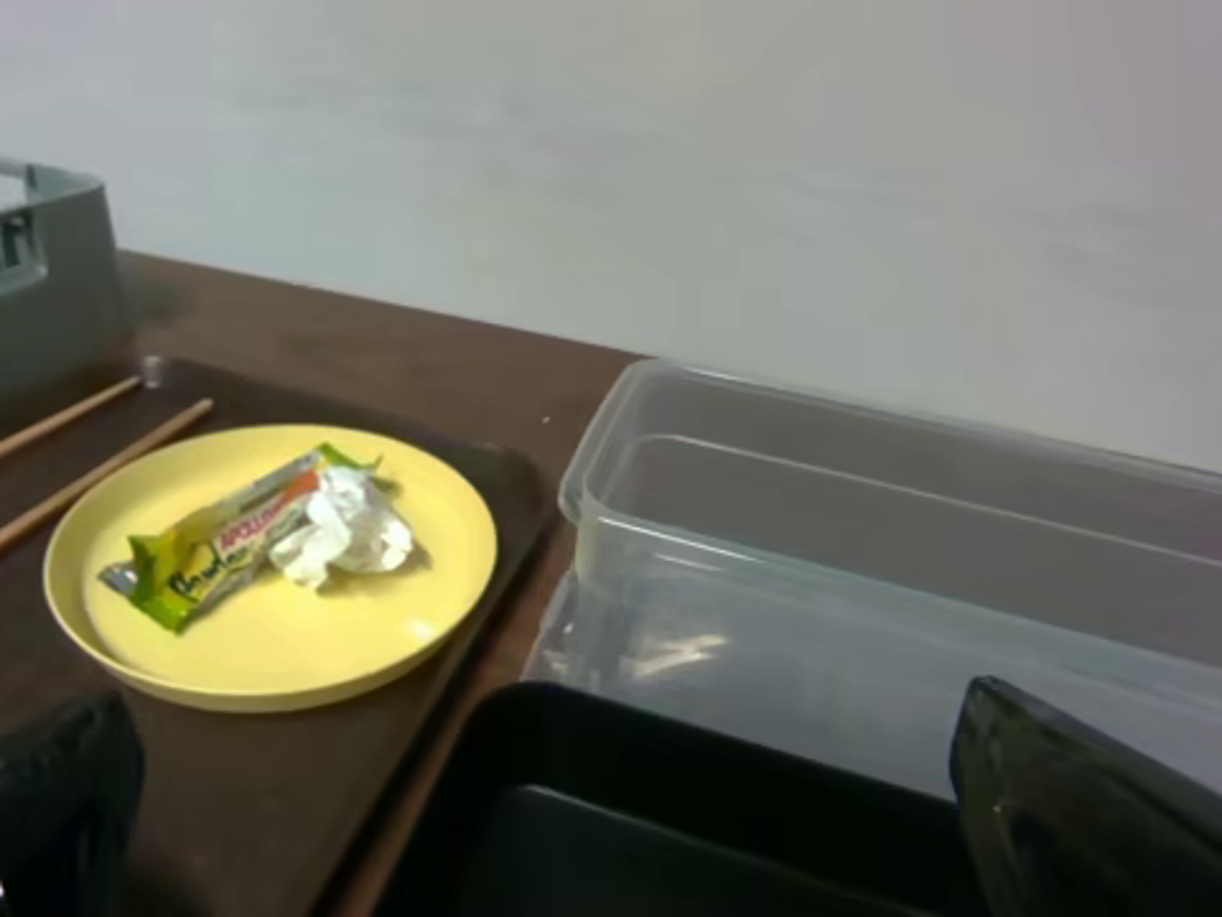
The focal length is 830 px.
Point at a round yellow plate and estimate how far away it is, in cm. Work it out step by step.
Location: (291, 648)
Edges: (47, 568), (492, 568)
Span in pixels = 492 - 47 = 445 px
True span ≈ 18.3 cm
Distance from the camera = focal length * true span / span in pixels = 830 * 18.3 / 445 = 34.1 cm
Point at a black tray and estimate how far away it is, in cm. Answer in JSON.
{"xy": [607, 811], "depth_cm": 28.0}
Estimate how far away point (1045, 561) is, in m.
0.346
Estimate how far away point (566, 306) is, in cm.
62.5
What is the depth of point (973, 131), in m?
0.500
